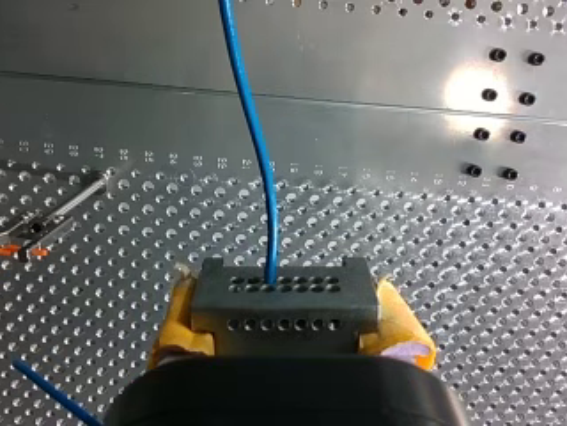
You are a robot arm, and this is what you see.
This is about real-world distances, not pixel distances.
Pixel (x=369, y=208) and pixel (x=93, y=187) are 23cm apart.
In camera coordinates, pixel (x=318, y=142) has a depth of 44cm.
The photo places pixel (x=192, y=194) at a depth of 45cm.
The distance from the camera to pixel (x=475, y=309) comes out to 48cm.
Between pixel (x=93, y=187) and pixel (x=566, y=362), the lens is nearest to pixel (x=93, y=187).
